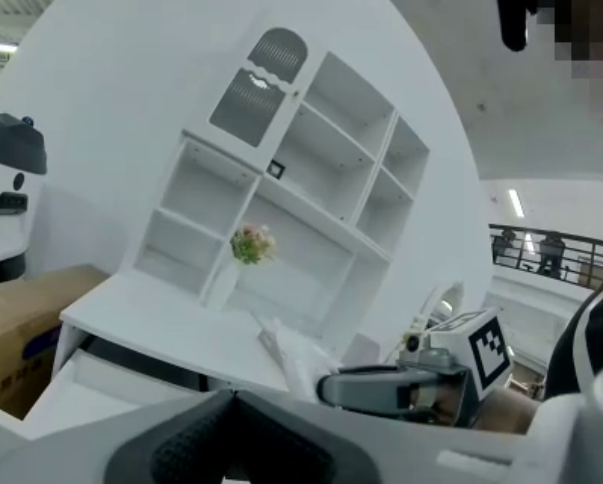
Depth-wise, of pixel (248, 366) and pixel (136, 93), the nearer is pixel (248, 366).
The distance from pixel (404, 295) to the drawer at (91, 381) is 174.2 cm.
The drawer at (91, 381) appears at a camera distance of 30.8 cm.
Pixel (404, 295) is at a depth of 158.1 cm.
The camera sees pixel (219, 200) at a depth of 94.8 cm.
